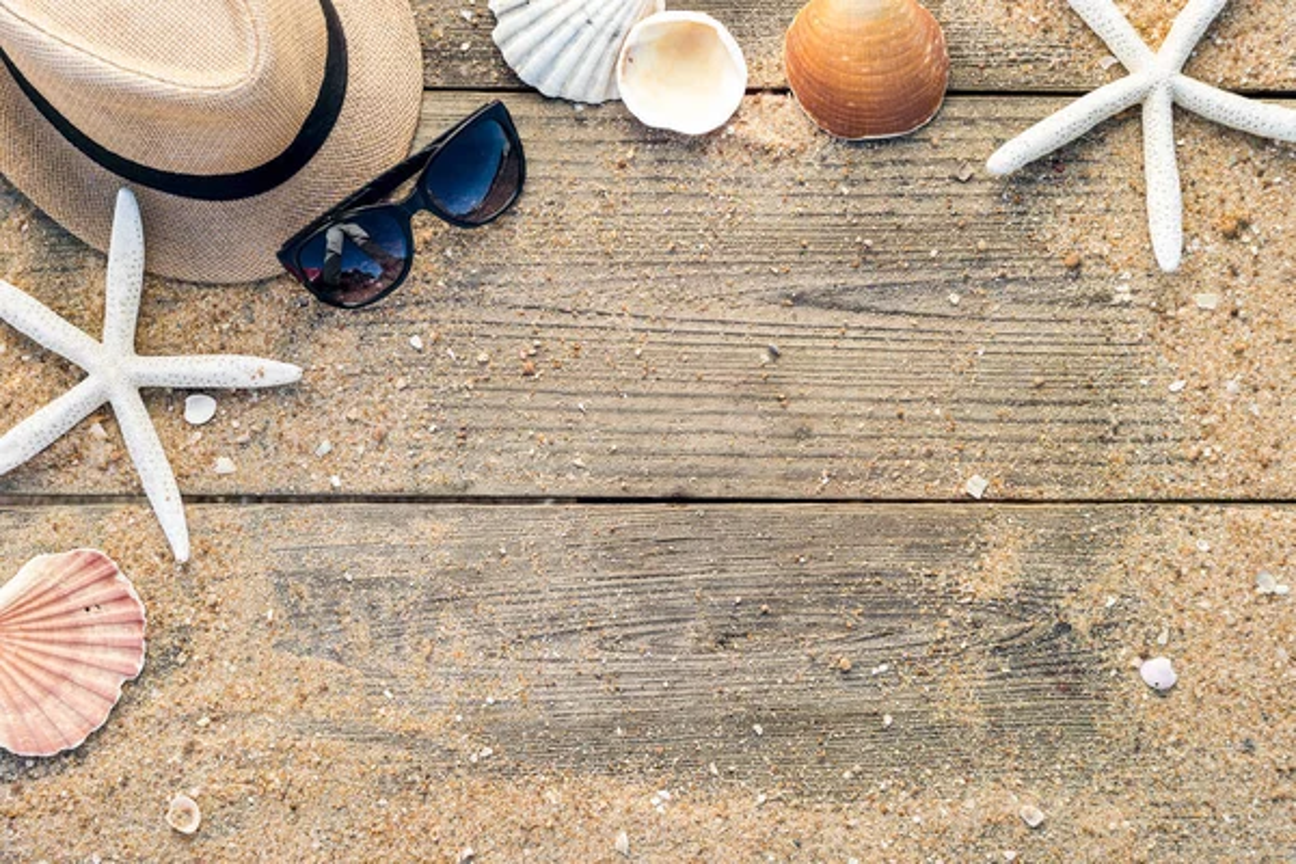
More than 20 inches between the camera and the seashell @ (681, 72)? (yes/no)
Yes.
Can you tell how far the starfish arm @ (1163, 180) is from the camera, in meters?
The camera is separated from the starfish arm @ (1163, 180) by 0.688 meters.
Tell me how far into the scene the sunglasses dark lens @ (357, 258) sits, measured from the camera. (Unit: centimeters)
The sunglasses dark lens @ (357, 258) appears at a camera distance of 67.8 centimeters.
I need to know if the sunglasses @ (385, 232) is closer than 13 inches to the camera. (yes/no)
No.
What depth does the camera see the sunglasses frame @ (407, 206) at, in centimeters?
The distance between the lens and the sunglasses frame @ (407, 206) is 66.7 centimeters.
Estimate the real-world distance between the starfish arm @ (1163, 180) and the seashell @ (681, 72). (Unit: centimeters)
Straight-line distance, the starfish arm @ (1163, 180) to the seashell @ (681, 72): 26.3 centimeters.
